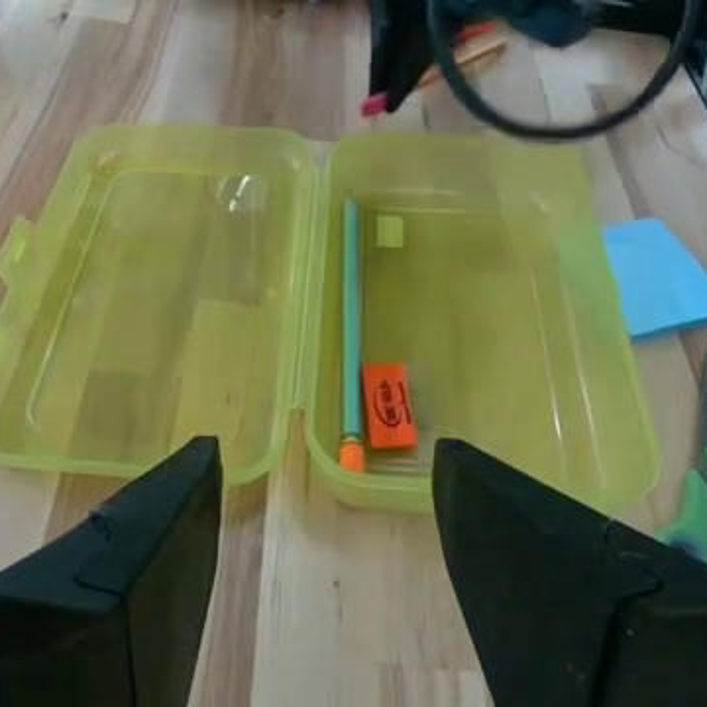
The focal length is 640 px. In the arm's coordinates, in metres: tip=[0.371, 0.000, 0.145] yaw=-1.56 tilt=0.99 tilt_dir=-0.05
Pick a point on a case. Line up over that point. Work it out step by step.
Case: pixel (317, 317)
Where the gripper would land: (273, 662)
Error right in the image ≈ 0.021 m
Error up in the image ≈ 0.162 m
Image right, in the arm's axes = (cos(yaw), sin(yaw)) = (cos(-1.56), sin(-1.56)) = (0.011, -1.000)
Image up, in the arm's axes = (-sin(yaw), cos(yaw)) = (1.000, 0.011)
Move = error right · image right + error up · image up = 0.021 · (0.011, -1.000) + 0.162 · (1.000, 0.011) = (0.162, -0.019) m
Goal = tip + move = (0.371, 0.000) + (0.162, -0.019) = (0.533, -0.019) m
Distance to move = √(0.162² + (-0.019)²) = 0.163 m
Lined up to begin with (within 0.02 m)? 0.163 ≥ 0.02, so no
